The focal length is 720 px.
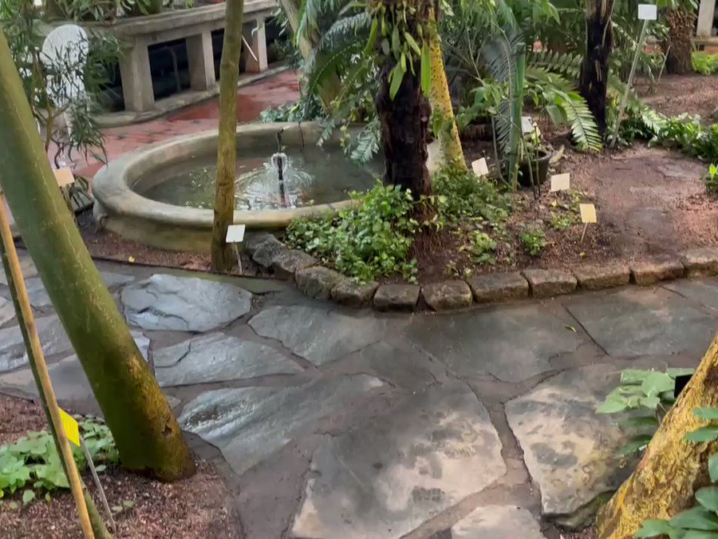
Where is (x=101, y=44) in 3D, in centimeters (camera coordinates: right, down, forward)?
(-175, -154, 496)

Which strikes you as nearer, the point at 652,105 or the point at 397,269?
the point at 397,269

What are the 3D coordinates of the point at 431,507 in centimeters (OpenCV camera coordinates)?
(23, 73, 221)

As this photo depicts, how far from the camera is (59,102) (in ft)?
15.1

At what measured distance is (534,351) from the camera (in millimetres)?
3057

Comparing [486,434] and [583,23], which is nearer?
[486,434]

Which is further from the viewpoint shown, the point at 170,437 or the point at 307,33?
the point at 307,33

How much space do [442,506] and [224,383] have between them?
1132 mm

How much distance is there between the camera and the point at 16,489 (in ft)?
7.30

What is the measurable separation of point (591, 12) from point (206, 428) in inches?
171

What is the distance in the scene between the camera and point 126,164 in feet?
16.8

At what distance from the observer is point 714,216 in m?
4.21

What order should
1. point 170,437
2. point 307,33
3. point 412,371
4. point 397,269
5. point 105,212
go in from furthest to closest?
point 307,33 > point 105,212 > point 397,269 > point 412,371 > point 170,437

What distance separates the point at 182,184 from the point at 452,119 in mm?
2268

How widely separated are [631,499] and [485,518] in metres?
0.46

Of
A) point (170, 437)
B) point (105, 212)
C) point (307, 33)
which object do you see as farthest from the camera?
point (307, 33)

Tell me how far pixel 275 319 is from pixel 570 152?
10.2 ft

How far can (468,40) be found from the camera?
187 inches

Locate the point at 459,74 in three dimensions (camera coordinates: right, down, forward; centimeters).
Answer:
(77, -149, 549)

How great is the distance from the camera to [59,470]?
2.25m

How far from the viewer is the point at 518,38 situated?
4460mm

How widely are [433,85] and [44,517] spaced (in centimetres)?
311

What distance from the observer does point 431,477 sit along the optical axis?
91.7 inches
